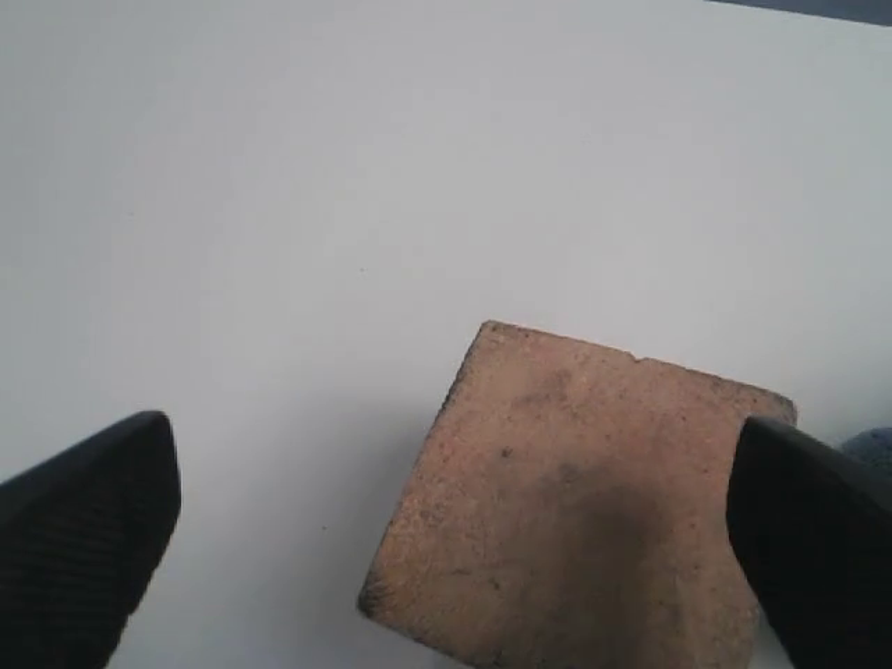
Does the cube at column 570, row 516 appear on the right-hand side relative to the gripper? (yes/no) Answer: Yes.
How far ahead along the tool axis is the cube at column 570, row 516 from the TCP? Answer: The cube at column 570, row 516 is 16 millimeters ahead.
